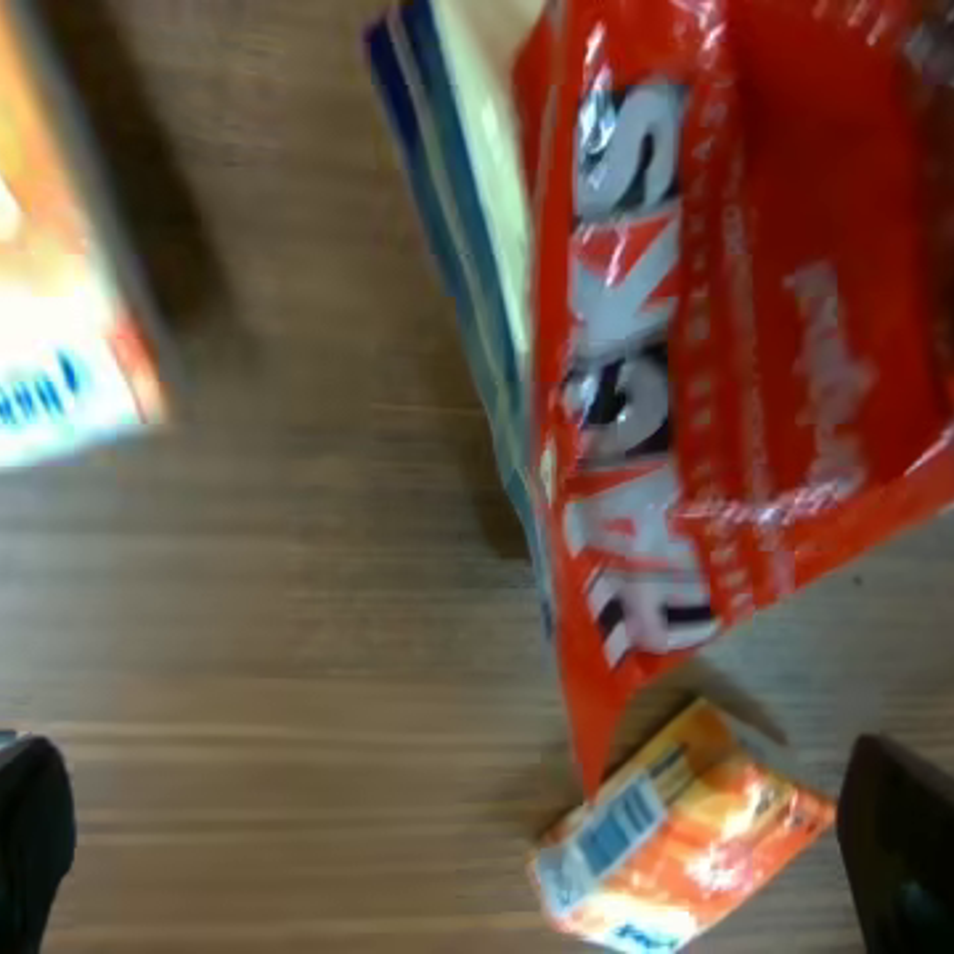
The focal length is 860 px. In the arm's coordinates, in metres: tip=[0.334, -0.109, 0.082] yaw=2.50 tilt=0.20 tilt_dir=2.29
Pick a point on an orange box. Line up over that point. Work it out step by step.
Orange box: at (700, 822)
Spot straight below the gripper: (364, 427)
Gap right in the image: about 0.080 m
Gap up in the image: about -0.107 m
Image right, in the arm's axes = (cos(yaw), sin(yaw)) = (cos(2.50), sin(2.50)) = (-0.801, 0.598)
Image up, in the arm's axes = (-sin(yaw), cos(yaw)) = (-0.598, -0.801)
Move = gap right * image right + gap up * image up = 0.080 * (-0.801, 0.598) + (-0.107) * (-0.598, -0.801) = (0.000, 0.134) m
Target = tip + move = (0.334, -0.109) + (0.000, 0.134) = (0.334, 0.025) m
Distance to move = sqrt(0.000^2 + 0.134^2) = 0.134 m
Lined up before moving (within 0.02 m)? 0.134 >= 0.02, so no
